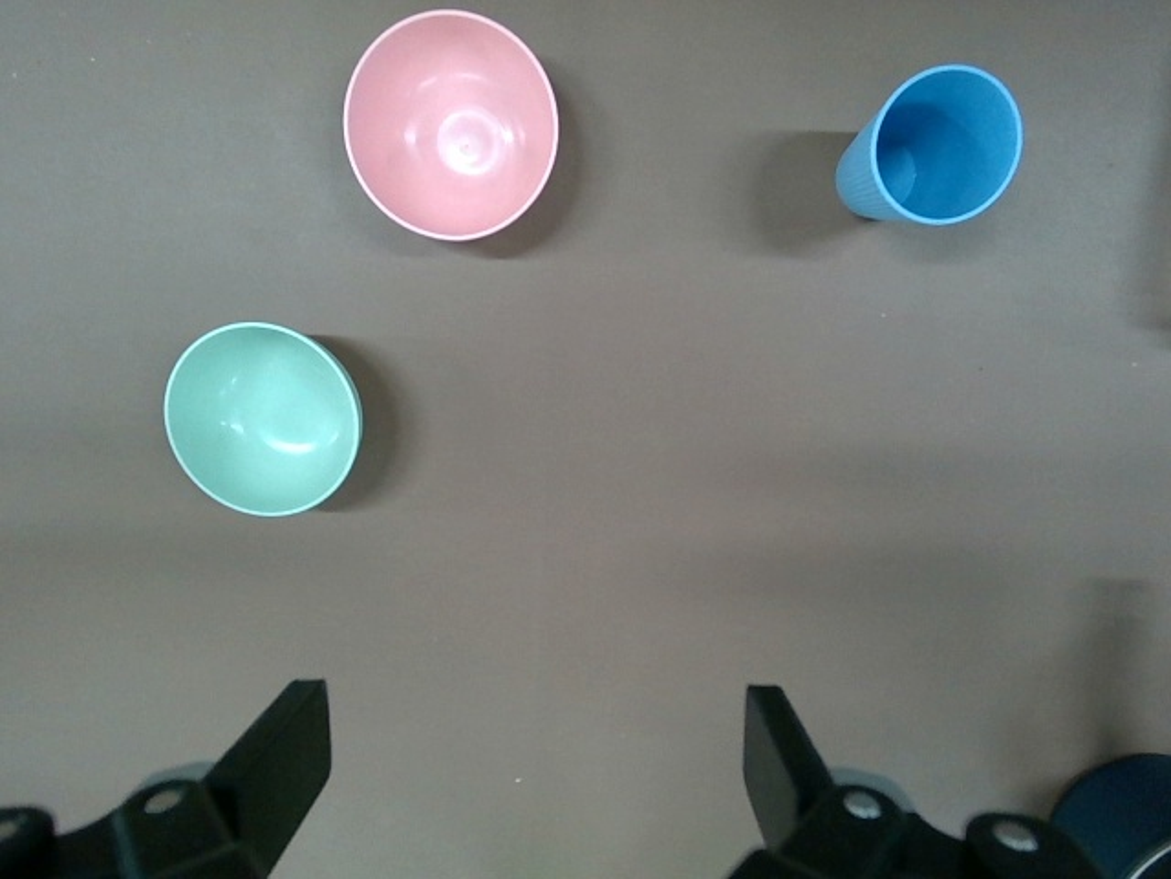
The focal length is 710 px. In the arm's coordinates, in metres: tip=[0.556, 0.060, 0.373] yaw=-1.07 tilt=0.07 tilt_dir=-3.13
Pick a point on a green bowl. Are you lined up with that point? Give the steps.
Green bowl: pixel (264, 422)
Spot straight below the gripper: (587, 431)
Offset right in the image ~ -0.243 m
Offset up in the image ~ 0.011 m
Image right, in the arm's axes = (cos(yaw), sin(yaw)) = (cos(-1.07), sin(-1.07)) = (0.480, -0.877)
Image up, in the arm's axes = (-sin(yaw), cos(yaw)) = (0.877, 0.480)
Move = offset right * image right + offset up * image up = -0.243 * (0.480, -0.877) + 0.011 * (0.877, 0.480) = (-0.107, 0.218) m
Target = tip + move = (0.556, 0.060) + (-0.107, 0.218) = (0.449, 0.278) m
Distance to move = sqrt((-0.107)**2 + 0.218**2) = 0.243 m
Lined up (within 0.02 m)? 0.243 >= 0.02, so no
